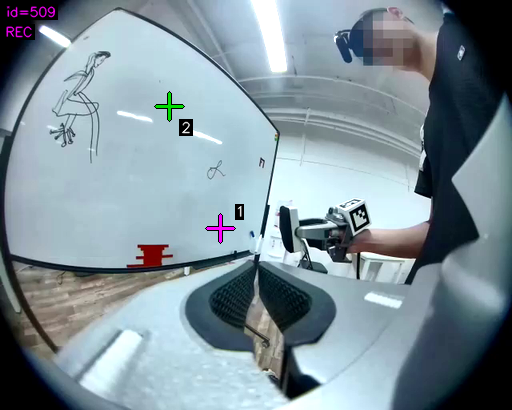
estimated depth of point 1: 56.3 cm
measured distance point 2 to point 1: 55.4 cm
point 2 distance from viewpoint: 30.3 cm
